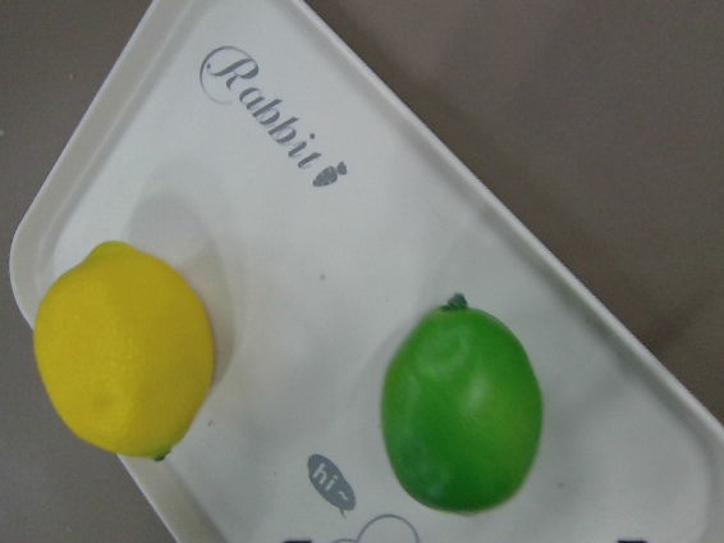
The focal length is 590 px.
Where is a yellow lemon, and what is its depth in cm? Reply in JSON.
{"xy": [123, 341], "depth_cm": 22.5}
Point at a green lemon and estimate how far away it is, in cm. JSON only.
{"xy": [462, 402], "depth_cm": 18.2}
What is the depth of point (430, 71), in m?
0.227
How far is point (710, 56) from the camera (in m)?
0.190
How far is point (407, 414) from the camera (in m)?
0.188
